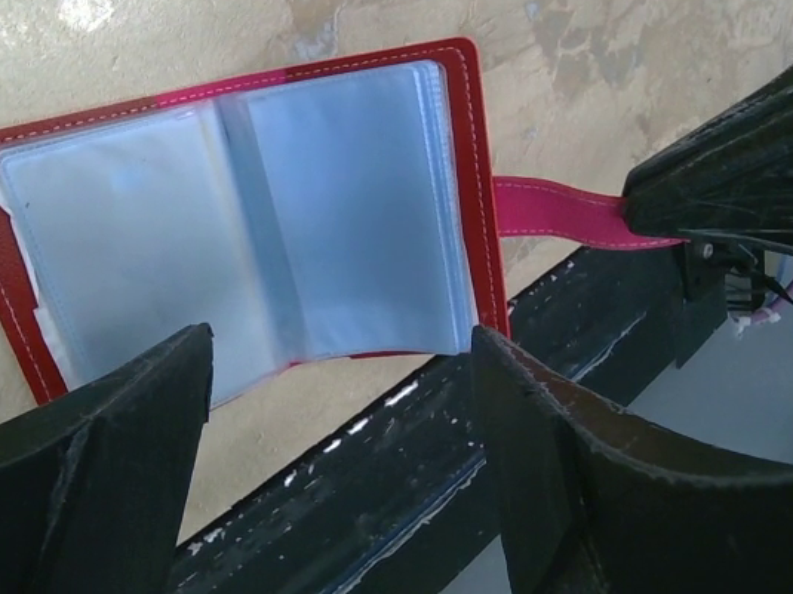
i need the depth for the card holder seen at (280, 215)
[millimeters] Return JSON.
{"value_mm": 190}
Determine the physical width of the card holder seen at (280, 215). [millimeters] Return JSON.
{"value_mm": 119}
